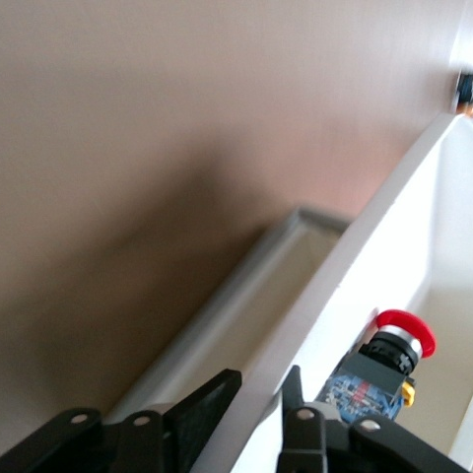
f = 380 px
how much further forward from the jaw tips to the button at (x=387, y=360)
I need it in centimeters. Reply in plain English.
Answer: Approx. 6.5 centimeters.
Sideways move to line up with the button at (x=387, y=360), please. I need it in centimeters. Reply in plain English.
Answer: About 7.4 centimeters right, I think.
